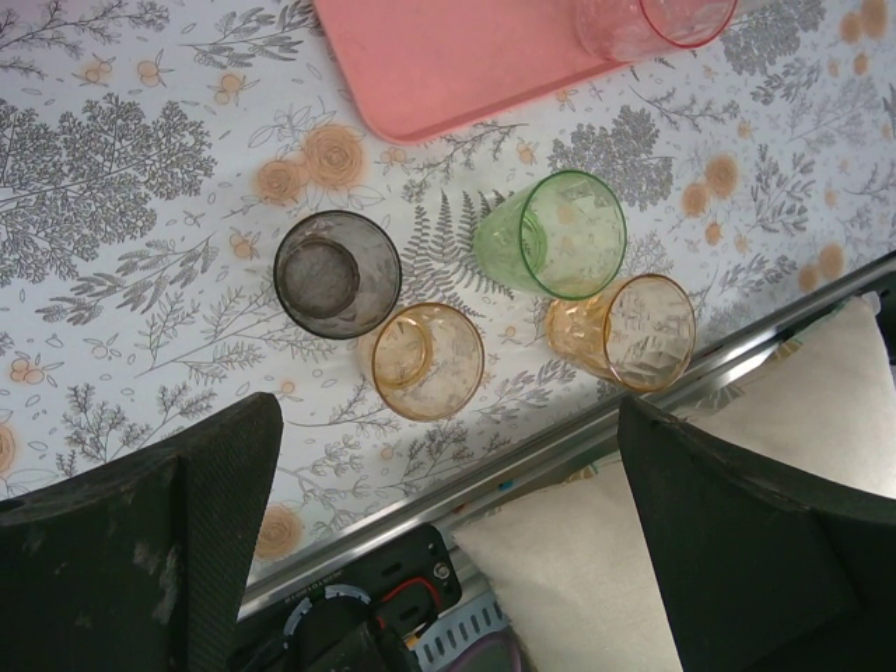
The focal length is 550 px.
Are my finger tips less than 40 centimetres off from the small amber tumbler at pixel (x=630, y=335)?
Yes
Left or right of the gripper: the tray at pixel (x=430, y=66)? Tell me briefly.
Going by the photo, left.
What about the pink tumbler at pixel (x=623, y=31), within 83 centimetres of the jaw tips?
Yes
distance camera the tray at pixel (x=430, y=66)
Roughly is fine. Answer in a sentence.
I'd estimate 40 centimetres.
